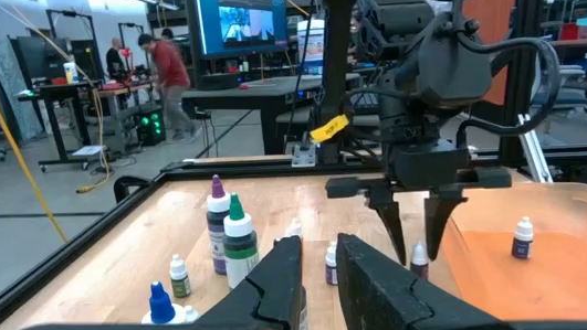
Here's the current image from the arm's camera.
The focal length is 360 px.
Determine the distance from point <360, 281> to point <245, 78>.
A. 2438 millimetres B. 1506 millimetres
B
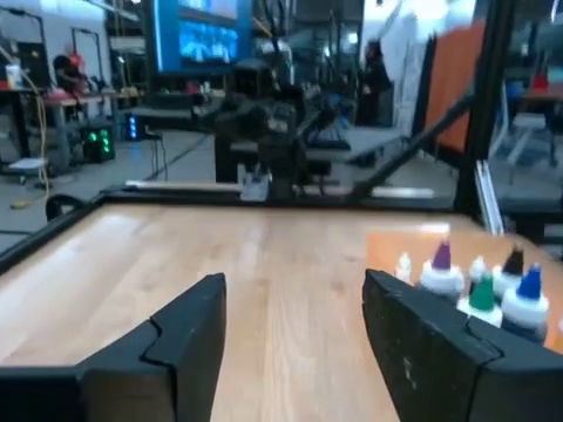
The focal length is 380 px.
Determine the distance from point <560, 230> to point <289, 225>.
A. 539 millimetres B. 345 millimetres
A
